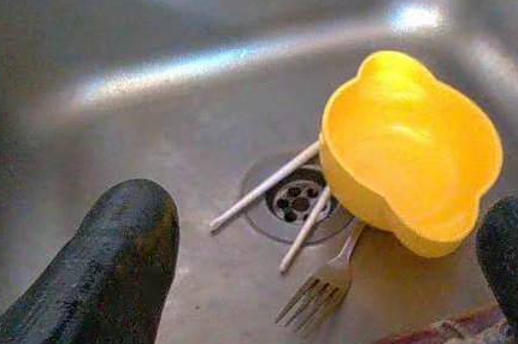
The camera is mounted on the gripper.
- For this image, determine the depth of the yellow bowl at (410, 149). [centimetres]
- about 28.9 cm
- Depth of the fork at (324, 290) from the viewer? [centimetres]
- about 28.6 cm
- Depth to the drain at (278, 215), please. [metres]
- about 0.318 m
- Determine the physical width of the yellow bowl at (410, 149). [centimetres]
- about 10.3 cm
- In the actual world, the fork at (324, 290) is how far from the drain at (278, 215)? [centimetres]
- about 6.0 cm
